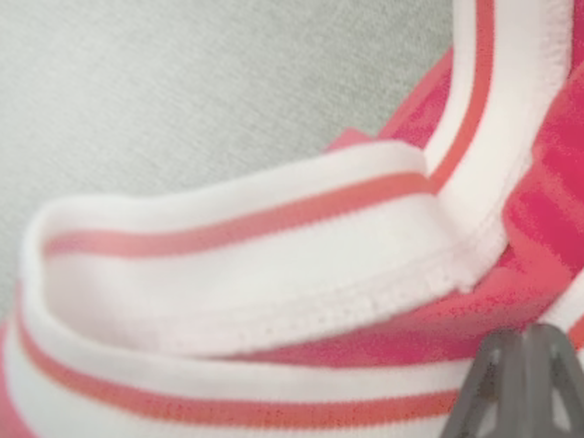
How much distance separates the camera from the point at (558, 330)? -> 0.088 meters
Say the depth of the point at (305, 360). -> 0.094 meters
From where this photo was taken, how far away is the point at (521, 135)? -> 0.116 meters
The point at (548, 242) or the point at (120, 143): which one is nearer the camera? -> The point at (548, 242)
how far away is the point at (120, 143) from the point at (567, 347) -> 0.121 meters
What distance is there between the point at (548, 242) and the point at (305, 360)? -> 0.040 meters
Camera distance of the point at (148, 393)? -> 0.091 meters
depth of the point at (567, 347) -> 0.085 meters
